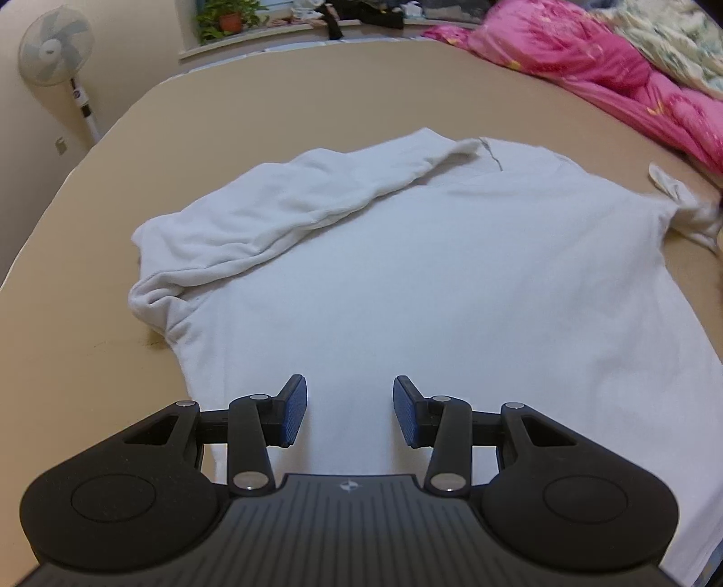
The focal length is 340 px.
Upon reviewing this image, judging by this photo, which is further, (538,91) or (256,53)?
(256,53)

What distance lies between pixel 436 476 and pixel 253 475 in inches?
1.52

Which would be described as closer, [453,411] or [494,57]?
[453,411]

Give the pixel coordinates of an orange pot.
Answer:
(228,17)

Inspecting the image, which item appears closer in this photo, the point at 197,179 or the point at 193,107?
the point at 197,179

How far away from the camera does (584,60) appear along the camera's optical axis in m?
0.667

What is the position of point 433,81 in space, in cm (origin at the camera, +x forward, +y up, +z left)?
(68.9, 54.2, -19.6)

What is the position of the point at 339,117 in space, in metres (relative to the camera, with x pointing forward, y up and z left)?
(0.531, 0.322, 0.025)

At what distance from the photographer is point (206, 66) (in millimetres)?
1108

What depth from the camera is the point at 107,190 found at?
467 millimetres

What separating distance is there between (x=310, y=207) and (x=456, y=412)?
0.240m

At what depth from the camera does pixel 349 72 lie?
29.48 inches

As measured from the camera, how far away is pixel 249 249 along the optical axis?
263mm

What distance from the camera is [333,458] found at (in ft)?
0.530

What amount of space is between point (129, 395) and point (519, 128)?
701 mm

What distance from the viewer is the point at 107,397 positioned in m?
0.228

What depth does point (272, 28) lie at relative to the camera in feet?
4.949

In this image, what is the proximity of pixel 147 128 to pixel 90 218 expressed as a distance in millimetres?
385
